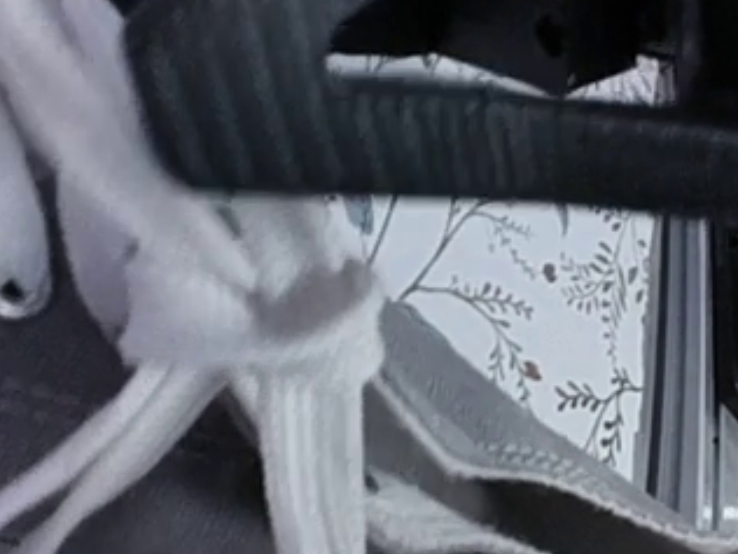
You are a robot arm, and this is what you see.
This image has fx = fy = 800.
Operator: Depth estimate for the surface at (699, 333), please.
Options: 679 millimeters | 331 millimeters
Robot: 331 millimeters
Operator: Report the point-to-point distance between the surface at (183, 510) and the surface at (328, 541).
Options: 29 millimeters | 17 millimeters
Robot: 29 millimeters
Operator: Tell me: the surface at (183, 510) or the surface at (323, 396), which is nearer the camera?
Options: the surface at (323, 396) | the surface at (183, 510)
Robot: the surface at (323, 396)
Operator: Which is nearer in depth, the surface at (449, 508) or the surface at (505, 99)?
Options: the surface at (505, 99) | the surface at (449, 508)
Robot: the surface at (505, 99)
